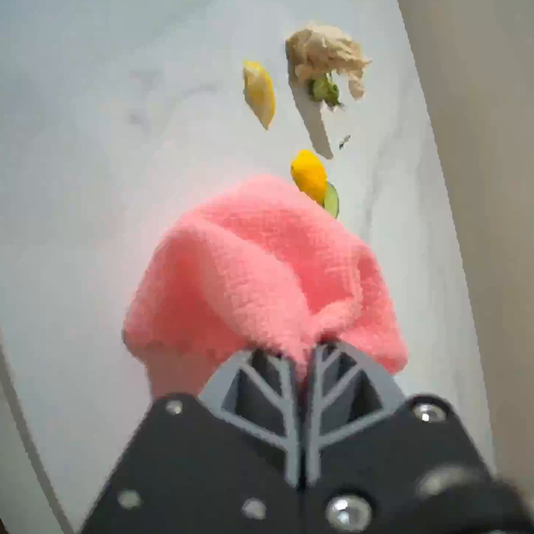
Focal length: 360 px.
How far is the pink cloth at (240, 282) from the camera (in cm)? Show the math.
Physical span ≈ 8.7 cm
Edges: (134, 293), (380, 268)
Span in the image = sqrt((380 - 134)^2 + (293 - 268)^2) = 247 px
Depth = focal length * physical span / span in the image = 360 * 8.7 / 247 = 12.7 cm
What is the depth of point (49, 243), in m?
0.10
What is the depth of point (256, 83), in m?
0.21
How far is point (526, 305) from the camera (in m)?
0.91
